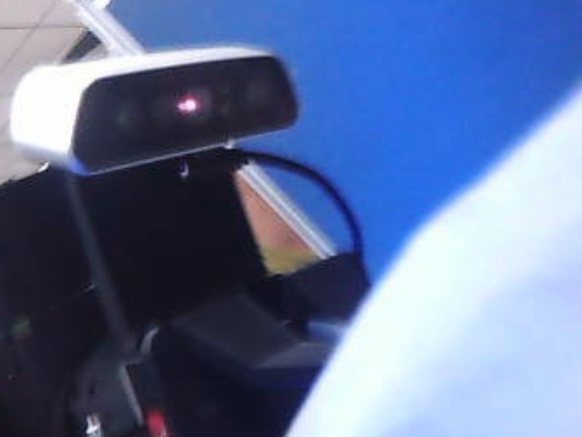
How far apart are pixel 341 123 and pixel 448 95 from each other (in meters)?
0.068

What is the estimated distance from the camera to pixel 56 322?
26.6 centimetres

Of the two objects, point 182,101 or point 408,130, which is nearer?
point 182,101

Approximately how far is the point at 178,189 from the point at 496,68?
28.7 centimetres

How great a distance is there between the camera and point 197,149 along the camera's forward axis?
0.710ft

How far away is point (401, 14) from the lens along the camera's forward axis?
461 mm

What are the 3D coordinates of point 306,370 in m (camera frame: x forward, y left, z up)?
(0.177, -0.004, -0.034)

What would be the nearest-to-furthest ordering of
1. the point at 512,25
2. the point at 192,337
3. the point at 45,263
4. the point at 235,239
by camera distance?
the point at 192,337 < the point at 235,239 < the point at 45,263 < the point at 512,25

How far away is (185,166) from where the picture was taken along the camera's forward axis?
223 millimetres

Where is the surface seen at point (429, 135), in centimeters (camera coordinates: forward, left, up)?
(47.3, -8.4, 5.0)

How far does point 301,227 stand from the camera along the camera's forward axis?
50.9 cm

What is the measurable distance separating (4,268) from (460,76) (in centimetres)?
29.2

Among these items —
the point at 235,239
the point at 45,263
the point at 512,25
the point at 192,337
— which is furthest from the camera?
the point at 512,25

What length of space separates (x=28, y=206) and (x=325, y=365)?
14.1 cm

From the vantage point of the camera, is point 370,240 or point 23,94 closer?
point 23,94

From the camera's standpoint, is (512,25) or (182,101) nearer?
(182,101)

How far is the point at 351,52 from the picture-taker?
47.4cm

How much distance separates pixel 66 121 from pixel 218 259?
0.057 metres

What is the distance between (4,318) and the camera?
10.30 inches

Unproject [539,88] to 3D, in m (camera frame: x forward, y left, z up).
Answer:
(0.449, -0.144, 0.075)

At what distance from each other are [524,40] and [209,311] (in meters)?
0.317

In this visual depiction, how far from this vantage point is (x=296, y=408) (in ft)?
0.608

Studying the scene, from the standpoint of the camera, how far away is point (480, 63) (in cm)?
45.5
